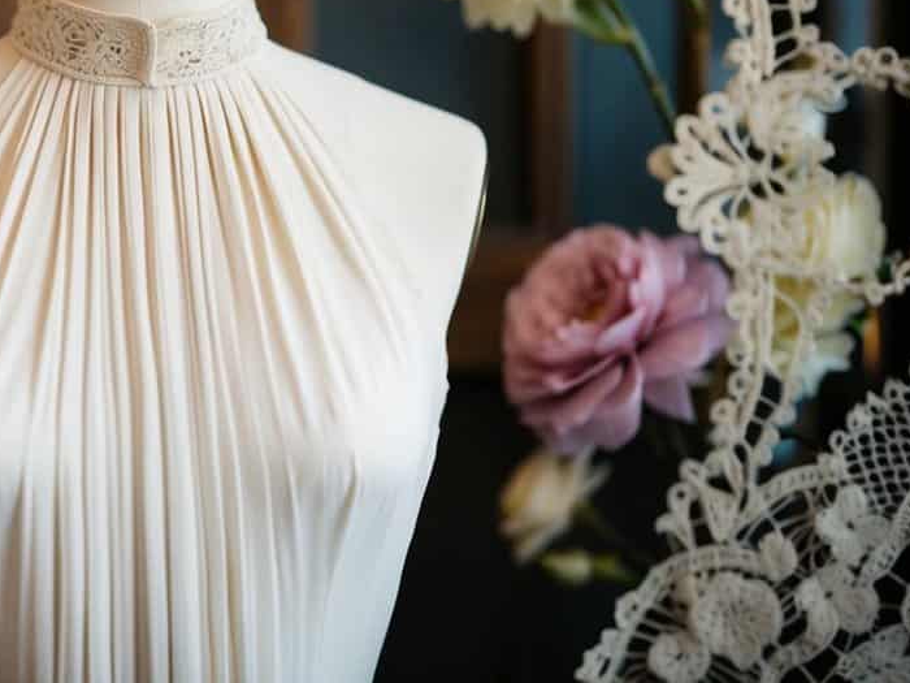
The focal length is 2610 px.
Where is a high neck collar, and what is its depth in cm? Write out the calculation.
Position in the image: (133, 40)
Opposite edges: (12, 34), (264, 40)
Size in pixels = sqrt((264 - 12)**2 + (40 - 34)**2) = 252 px
Real size ~ 12.0 cm
Depth = focal length * real size / size in pixels = 2610 * 12.0 / 252 = 124.3 cm
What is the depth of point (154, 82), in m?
1.234
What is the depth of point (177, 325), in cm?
120.6
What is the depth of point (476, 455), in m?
1.767
